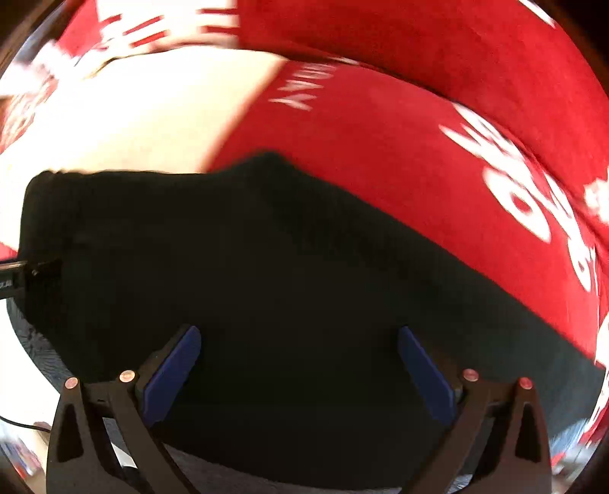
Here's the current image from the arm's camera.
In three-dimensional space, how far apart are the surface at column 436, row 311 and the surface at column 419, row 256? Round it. 4 cm
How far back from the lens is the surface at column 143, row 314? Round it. 12 cm
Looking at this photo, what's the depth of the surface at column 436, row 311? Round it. 12 cm
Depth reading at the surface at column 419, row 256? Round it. 13 cm
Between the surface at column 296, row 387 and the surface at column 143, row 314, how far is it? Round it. 10 cm
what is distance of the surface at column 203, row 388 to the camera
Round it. 10 cm
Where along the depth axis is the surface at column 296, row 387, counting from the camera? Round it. 11 cm
